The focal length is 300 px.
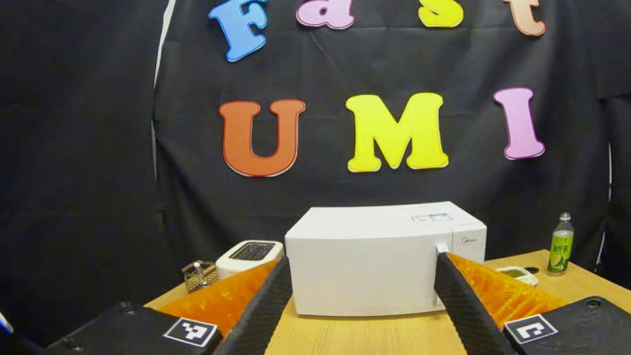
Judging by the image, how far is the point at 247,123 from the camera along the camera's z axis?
1065 mm

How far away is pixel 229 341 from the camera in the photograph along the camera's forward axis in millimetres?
80

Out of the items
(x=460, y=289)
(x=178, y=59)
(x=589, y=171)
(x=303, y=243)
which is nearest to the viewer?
(x=460, y=289)

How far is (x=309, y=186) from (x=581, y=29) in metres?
1.393

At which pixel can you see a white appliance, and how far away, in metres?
(249, 255), 0.695 metres

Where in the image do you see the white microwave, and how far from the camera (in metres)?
(383,257), 0.567 metres

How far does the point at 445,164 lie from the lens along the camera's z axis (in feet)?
3.132

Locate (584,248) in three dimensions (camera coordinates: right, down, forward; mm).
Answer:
(1068, 408, 829)

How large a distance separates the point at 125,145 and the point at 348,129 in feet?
2.710

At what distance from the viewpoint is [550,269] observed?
598 millimetres

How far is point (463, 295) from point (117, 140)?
111.7cm

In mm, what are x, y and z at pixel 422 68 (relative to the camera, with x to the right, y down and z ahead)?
(385, -449, 963)

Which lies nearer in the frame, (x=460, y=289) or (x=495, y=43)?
(x=460, y=289)

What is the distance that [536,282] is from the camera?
0.581 metres

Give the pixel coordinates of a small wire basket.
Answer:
[199, 274]

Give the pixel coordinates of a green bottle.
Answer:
[561,243]

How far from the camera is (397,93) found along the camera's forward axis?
38.96 inches

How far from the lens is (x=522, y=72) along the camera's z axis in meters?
0.850

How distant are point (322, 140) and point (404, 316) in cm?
69.9

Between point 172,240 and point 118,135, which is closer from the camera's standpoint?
point 118,135

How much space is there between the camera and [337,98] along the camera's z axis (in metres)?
1.027
